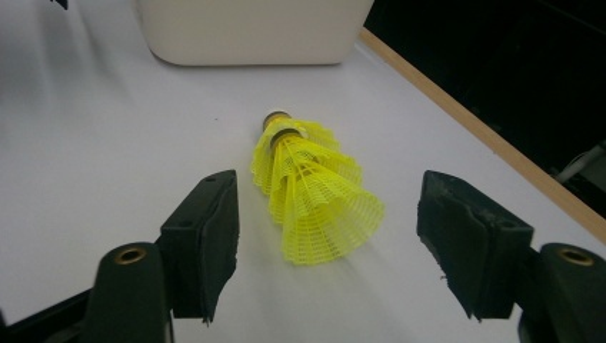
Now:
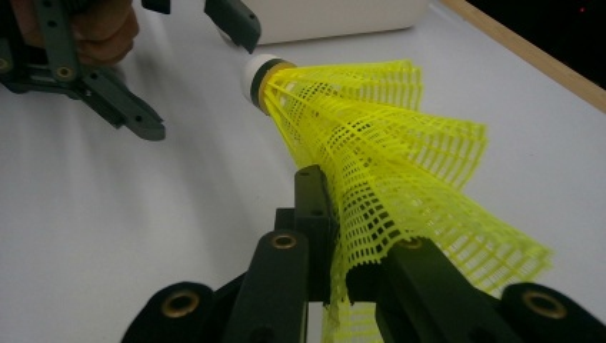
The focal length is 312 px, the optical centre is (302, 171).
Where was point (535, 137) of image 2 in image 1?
[439, 167]
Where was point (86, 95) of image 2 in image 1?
moved
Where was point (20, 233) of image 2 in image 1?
out of view
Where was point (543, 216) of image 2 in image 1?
hidden
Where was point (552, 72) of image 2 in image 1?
[455, 112]
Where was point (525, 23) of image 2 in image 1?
[442, 71]
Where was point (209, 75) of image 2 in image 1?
[132, 90]
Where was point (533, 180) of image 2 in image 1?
hidden
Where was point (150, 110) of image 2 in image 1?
moved
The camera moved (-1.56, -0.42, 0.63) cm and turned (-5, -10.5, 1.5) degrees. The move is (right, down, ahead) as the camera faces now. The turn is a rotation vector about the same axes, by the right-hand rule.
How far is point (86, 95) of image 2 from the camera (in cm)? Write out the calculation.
Match in image 1: it moved, so can't triangulate
Estimated depth ≈ 15.0 cm
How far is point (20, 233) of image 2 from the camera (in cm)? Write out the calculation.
Match in image 1: out of view, so can't triangulate
Estimated depth ≈ 16.8 cm
